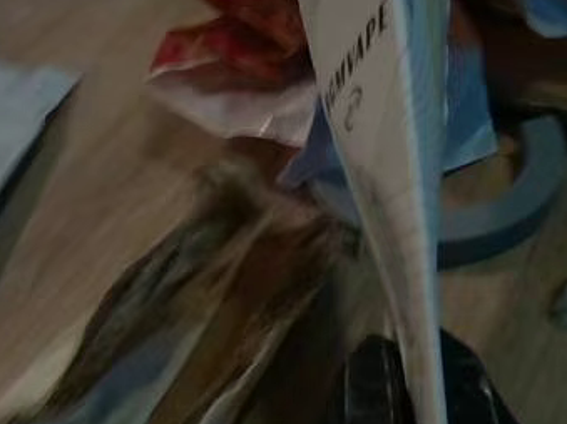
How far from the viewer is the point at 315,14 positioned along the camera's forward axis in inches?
4.96

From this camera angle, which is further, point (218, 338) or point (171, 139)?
point (171, 139)

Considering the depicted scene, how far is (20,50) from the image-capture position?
0.255 m

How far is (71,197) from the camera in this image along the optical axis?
191mm

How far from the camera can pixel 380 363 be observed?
0.085 m

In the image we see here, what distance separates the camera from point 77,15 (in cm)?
26.9

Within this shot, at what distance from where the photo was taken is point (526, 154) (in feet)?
0.564

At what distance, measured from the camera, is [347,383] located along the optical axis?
8.2 cm

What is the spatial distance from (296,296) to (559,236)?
0.066 metres

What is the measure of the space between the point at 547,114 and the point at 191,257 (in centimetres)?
10.4

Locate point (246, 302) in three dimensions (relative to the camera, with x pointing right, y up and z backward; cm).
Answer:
(-0.7, -1.9, -13.9)

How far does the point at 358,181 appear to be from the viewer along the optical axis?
0.333 ft

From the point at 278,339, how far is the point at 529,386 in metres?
0.050

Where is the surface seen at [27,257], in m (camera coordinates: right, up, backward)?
(-0.064, -0.012, -0.176)

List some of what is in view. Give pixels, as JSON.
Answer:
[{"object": "blue tape ring", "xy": [519, 179]}]

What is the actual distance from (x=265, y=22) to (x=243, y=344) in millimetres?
92

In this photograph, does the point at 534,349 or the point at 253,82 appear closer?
the point at 534,349
